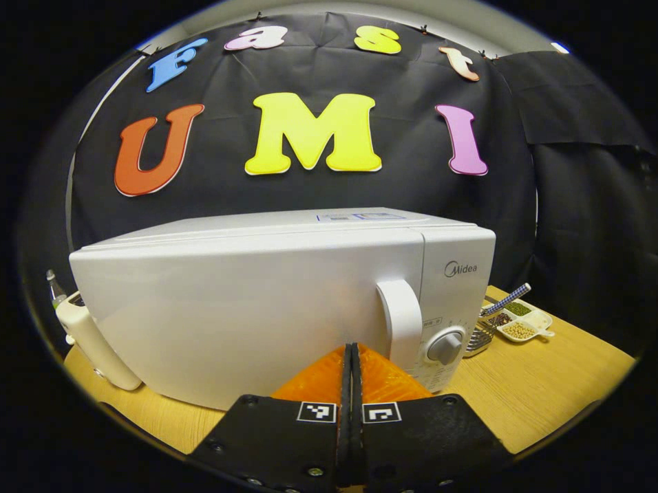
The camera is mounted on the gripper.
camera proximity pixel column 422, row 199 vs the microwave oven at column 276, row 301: The microwave oven at column 276, row 301
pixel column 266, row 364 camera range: 13 centimetres
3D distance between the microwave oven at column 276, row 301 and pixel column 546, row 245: 100 centimetres
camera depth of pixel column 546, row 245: 56 centimetres
